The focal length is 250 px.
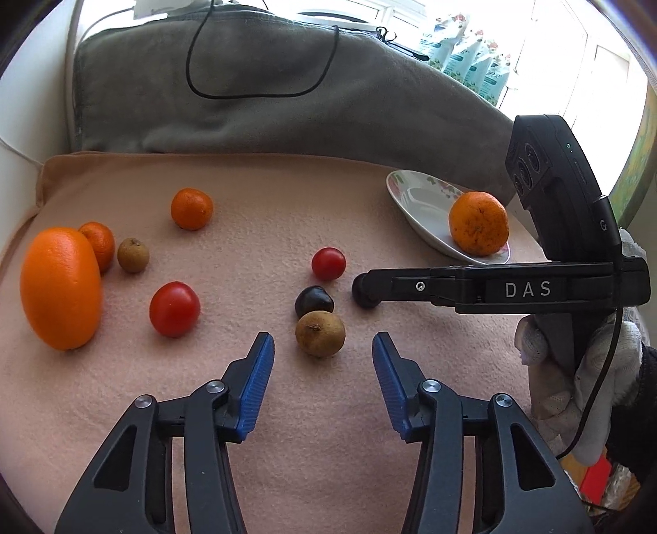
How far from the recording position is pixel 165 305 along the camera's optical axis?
118 mm

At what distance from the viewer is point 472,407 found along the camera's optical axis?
0.218 ft

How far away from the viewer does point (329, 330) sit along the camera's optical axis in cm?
12.9

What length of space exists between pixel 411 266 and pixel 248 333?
15.5 centimetres

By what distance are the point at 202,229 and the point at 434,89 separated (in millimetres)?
332

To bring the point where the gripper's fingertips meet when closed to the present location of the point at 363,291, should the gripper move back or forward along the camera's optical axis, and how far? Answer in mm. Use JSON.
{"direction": "forward", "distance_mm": 40}

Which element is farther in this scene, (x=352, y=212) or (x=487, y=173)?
(x=487, y=173)

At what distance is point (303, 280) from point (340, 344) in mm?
64

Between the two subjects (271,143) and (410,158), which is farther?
(410,158)

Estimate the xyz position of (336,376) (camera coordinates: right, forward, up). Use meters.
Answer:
(0.007, 0.136, -0.059)

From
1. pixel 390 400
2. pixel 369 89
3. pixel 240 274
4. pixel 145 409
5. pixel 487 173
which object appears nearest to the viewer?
pixel 145 409

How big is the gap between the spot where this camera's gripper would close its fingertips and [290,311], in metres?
0.039

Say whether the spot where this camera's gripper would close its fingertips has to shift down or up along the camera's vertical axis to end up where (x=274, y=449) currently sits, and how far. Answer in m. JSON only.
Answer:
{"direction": "down", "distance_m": 0.052}

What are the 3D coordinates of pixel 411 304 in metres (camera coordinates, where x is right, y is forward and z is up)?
(0.069, 0.191, -0.025)

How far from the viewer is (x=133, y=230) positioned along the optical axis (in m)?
0.170

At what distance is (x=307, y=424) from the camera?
0.113 metres

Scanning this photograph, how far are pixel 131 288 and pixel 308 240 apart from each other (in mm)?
147

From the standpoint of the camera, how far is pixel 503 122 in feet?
0.985

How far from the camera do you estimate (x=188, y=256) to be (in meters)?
0.170

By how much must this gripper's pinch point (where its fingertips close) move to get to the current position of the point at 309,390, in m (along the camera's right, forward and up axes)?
(-0.007, -0.004, -0.029)

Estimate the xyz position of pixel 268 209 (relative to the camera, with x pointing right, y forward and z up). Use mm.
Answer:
(-52, 228, 59)

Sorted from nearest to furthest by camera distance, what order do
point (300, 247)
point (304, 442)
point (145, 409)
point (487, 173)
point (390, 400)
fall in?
point (145, 409), point (390, 400), point (304, 442), point (300, 247), point (487, 173)

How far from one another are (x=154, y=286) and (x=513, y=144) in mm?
260

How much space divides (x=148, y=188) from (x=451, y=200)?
0.385m

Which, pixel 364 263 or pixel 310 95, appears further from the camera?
pixel 310 95

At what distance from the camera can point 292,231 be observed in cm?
21.6

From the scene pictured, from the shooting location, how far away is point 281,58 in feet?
0.643
